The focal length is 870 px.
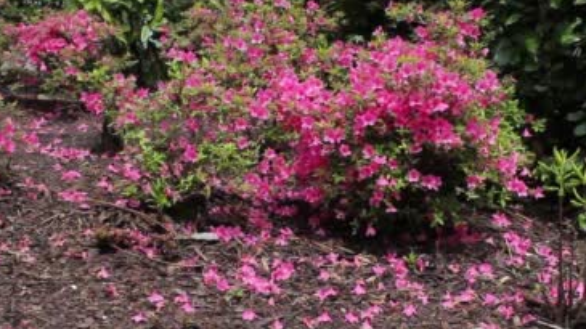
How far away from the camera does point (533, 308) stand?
309cm

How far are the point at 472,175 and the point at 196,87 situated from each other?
1172mm

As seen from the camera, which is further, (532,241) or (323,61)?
(323,61)

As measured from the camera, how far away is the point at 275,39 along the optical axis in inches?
179

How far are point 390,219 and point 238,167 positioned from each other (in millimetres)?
659

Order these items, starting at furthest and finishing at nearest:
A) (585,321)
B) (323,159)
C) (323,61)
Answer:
1. (323,61)
2. (323,159)
3. (585,321)

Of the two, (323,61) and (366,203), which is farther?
(323,61)

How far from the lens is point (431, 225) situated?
11.3 ft

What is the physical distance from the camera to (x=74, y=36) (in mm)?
4646

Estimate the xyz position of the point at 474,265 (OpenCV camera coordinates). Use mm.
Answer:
(730, 407, 3435)

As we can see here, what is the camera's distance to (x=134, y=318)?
2.96 meters

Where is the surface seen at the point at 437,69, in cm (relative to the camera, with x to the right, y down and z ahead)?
(56, -37, 336)

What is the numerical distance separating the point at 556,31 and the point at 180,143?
1.75 metres

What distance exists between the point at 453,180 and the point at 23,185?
1.86m

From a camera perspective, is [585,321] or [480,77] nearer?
[585,321]

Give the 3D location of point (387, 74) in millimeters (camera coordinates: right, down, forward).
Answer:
(368, -349, 3359)

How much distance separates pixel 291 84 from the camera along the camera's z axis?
3685 mm

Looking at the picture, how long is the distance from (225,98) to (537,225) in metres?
1.51

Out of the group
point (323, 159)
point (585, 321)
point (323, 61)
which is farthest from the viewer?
point (323, 61)

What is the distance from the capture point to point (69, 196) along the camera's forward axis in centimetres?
374

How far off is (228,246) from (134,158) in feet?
1.92

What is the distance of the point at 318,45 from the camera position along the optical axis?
15.9 ft

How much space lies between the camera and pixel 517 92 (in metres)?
4.10
